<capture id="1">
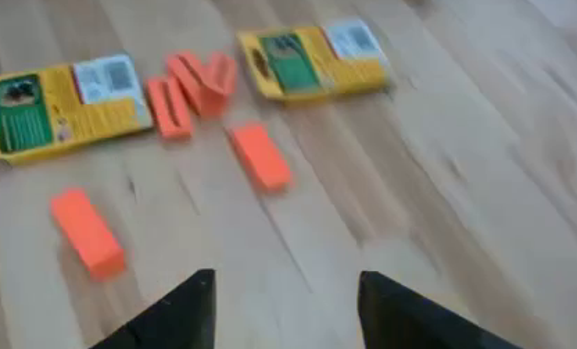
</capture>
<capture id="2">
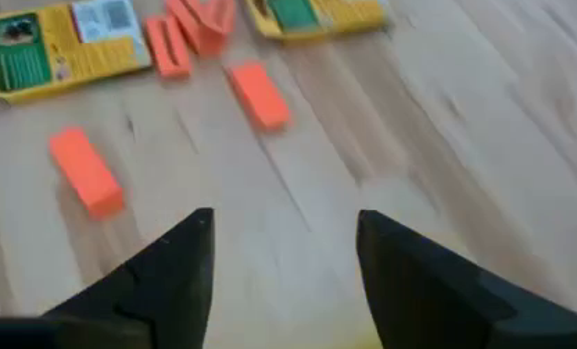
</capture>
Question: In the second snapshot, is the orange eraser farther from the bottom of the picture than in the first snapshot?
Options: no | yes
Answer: yes

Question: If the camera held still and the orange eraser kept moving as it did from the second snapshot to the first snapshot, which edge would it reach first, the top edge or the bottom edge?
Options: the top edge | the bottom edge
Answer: the bottom edge

